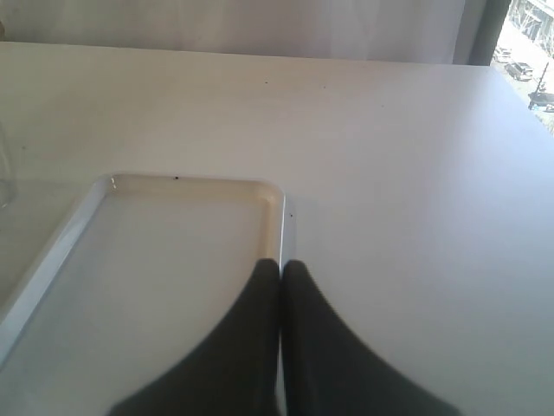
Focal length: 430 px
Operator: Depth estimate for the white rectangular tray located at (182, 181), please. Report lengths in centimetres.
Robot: approximately 41.1cm
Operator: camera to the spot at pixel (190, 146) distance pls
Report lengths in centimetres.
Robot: approximately 48.9cm
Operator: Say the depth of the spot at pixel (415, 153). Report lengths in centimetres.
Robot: approximately 48.7cm
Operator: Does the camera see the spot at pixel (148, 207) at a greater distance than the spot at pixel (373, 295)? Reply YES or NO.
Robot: YES
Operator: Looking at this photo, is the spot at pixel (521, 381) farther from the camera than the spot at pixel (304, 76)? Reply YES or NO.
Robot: NO
